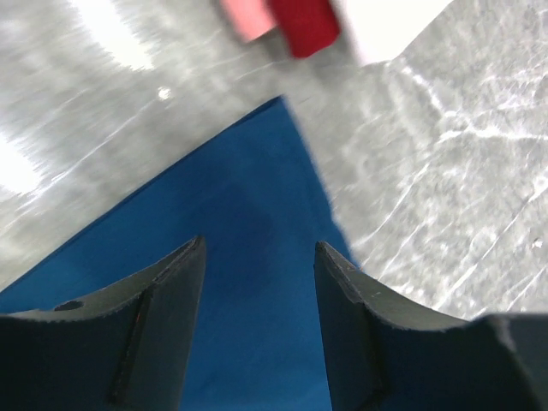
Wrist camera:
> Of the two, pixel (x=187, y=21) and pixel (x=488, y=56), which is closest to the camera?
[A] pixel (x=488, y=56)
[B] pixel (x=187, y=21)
B
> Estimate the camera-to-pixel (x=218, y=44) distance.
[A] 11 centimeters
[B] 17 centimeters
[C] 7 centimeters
B
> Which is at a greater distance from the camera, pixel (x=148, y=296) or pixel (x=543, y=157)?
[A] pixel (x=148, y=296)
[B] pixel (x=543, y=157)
B
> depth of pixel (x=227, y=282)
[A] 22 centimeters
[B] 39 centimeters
A
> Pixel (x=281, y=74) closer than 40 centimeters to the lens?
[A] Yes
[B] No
A
